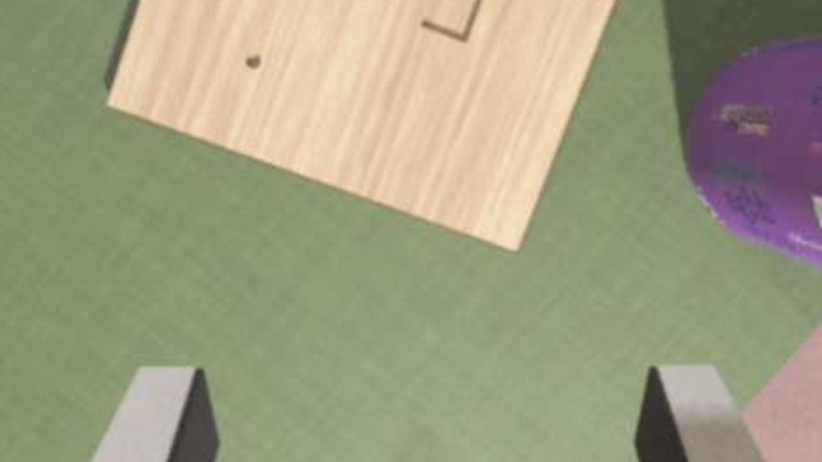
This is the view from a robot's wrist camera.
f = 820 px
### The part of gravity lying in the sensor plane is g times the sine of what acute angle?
10 degrees

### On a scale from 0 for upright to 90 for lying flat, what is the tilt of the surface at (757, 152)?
0 degrees

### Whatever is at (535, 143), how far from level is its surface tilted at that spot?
0 degrees

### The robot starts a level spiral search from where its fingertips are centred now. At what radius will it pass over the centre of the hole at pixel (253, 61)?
82 mm

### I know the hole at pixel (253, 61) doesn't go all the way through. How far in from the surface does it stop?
4 mm

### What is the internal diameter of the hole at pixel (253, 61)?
5 mm

